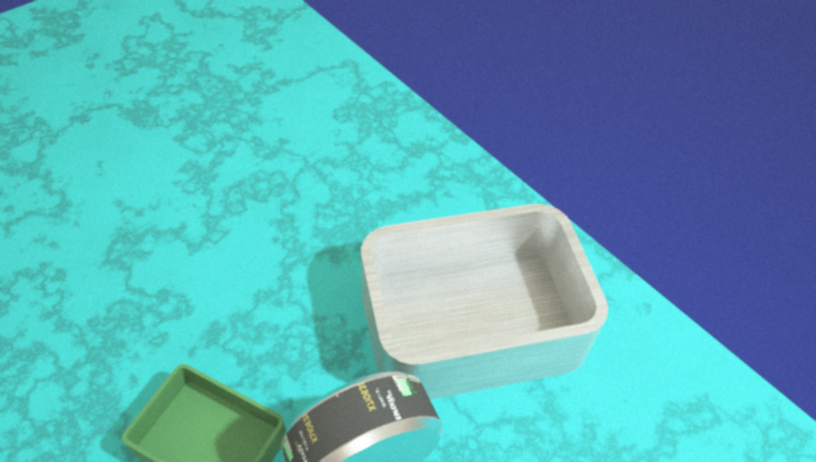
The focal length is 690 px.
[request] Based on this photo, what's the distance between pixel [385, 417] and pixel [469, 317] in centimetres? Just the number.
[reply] 14.1
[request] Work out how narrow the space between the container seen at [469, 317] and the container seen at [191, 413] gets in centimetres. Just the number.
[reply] 6.6
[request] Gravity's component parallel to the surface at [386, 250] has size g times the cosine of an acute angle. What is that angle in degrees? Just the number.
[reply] 0
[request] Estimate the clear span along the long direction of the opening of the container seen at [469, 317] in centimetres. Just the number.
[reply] 12.9
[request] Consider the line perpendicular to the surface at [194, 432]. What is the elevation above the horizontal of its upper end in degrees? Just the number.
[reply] 90
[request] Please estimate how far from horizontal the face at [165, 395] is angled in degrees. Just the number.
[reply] 89
